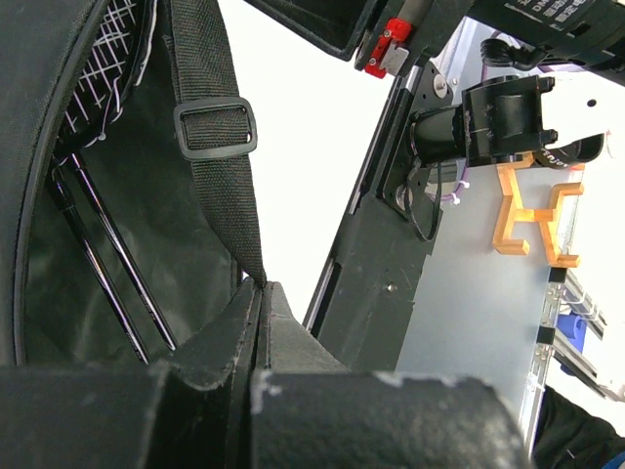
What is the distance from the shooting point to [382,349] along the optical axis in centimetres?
48.9

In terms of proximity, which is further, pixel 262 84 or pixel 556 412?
pixel 556 412

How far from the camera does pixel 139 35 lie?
296 millimetres

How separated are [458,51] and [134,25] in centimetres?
45.9

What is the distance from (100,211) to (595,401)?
1.22m

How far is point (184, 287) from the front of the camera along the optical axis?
0.32 m

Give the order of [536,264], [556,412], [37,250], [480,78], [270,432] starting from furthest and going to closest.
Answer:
[556,412]
[536,264]
[480,78]
[37,250]
[270,432]

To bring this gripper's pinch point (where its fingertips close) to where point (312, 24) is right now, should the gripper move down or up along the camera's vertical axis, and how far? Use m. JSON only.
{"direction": "up", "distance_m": 0.093}

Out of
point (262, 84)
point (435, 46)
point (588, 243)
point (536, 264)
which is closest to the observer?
point (435, 46)

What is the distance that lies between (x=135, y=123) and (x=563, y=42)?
0.867 ft

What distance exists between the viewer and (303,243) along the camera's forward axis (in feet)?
1.35

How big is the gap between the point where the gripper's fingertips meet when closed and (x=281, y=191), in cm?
25.4

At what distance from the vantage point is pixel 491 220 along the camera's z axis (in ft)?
2.19

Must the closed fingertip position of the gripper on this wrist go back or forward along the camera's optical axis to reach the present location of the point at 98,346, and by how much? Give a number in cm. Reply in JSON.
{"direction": "forward", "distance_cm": 13.3}

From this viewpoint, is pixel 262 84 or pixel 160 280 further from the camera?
pixel 262 84

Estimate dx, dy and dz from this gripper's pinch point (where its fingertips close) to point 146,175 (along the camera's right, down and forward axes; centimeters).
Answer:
(-10.6, -6.3, 15.7)

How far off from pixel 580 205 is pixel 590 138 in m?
0.58

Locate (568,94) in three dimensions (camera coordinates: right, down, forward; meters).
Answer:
(0.234, -0.129, 0.406)

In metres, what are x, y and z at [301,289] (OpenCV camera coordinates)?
(-0.012, 0.053, 0.411)

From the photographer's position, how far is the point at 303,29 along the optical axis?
0.498ft

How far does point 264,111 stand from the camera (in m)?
0.38

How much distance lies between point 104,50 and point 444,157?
37.7 centimetres

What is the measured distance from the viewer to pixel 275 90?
0.39 meters

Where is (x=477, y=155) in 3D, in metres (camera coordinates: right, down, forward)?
(0.175, -0.084, 0.469)

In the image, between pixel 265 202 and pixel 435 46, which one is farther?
pixel 265 202

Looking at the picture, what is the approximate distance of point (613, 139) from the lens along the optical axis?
1.289 feet

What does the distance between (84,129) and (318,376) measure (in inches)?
11.76
